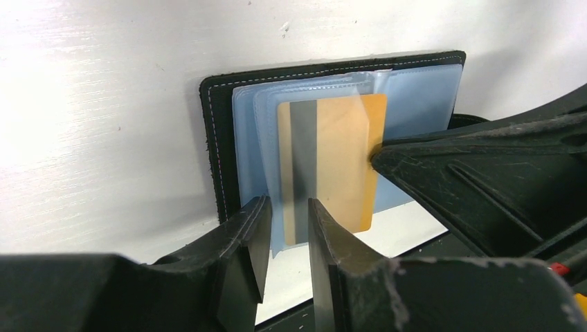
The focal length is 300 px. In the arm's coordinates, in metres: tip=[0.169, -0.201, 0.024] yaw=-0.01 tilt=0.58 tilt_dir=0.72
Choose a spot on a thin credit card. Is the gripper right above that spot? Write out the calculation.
Thin credit card: at (331, 128)
Where the gripper would land: (285, 199)
Error right in the image ~ 0.025 m
Error up in the image ~ 0.034 m
Image right, in the arm's axes = (cos(yaw), sin(yaw)) = (cos(-0.01), sin(-0.01)) = (1.000, -0.010)
Image up, in the arm's axes = (-sin(yaw), cos(yaw)) = (0.010, 1.000)
Move = error right * image right + error up * image up = 0.025 * (1.000, -0.010) + 0.034 * (0.010, 1.000) = (0.025, 0.034) m
Goal = tip + move = (0.169, -0.201) + (0.025, 0.034) = (0.194, -0.167) m
Distance to move = sqrt(0.025**2 + 0.034**2) = 0.042 m
Lined up (within 0.02 m)? 0.042 >= 0.02, so no
